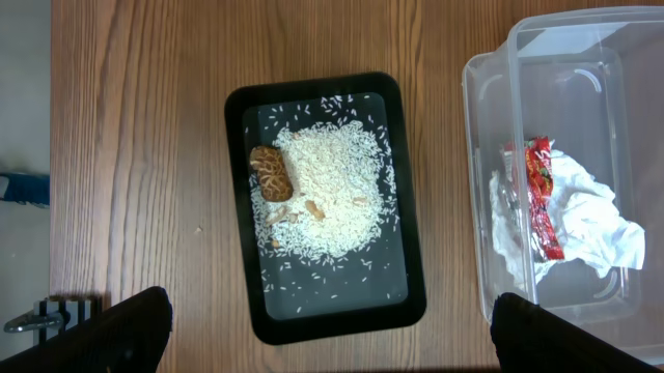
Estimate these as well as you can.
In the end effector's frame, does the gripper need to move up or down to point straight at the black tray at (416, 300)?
Down.

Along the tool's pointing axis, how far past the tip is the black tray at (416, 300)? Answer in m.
Approx. 0.225 m.

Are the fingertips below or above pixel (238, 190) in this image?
Below.

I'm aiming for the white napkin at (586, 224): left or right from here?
Right.

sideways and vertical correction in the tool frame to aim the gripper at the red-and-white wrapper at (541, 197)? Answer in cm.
Right by 22.7 cm, down by 9.8 cm.

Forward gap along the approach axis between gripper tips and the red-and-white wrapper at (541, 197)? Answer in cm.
Approx. 25.3 cm.

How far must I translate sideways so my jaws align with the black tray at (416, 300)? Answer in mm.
Right by 98 mm.

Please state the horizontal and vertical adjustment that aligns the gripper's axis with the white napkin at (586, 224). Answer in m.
Right by 0.290 m, down by 0.133 m.

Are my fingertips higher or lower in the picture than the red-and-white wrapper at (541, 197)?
Lower.

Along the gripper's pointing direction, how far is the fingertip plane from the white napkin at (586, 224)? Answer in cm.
Approx. 25.4 cm.

